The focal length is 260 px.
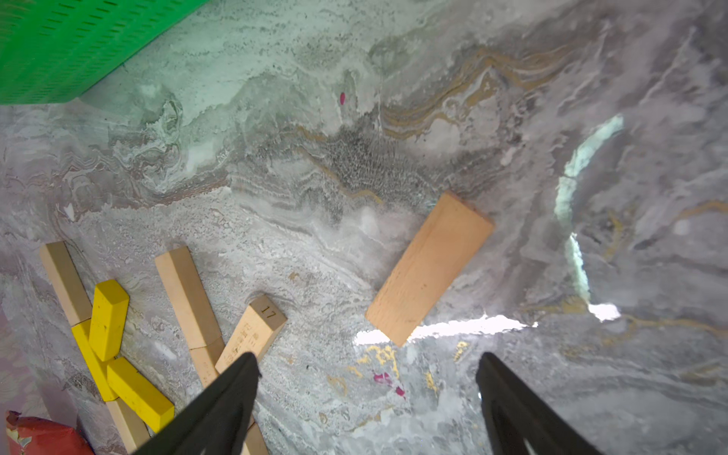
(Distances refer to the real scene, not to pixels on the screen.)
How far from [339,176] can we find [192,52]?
0.424 feet

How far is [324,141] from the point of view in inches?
5.58

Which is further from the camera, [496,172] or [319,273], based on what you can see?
[319,273]

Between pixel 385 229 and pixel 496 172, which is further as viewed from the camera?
pixel 385 229

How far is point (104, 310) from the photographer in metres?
0.255

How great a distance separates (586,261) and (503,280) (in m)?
0.032

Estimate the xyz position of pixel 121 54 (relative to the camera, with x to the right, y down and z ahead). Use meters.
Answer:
(-0.162, -0.105, 0.170)

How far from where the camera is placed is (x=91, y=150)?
0.236 m

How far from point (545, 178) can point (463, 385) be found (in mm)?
106

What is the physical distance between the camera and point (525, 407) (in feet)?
0.225

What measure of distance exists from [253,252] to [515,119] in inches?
6.68

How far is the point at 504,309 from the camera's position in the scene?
12.2 centimetres

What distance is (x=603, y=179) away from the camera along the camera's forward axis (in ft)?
0.324

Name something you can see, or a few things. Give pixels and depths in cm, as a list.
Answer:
- wood block [429, 272]: 11.8 cm

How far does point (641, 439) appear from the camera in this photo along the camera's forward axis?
110 millimetres

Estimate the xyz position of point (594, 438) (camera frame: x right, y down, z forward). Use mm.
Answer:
(106, 93, 117)

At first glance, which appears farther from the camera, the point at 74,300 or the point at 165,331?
the point at 74,300

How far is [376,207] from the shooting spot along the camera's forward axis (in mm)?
137
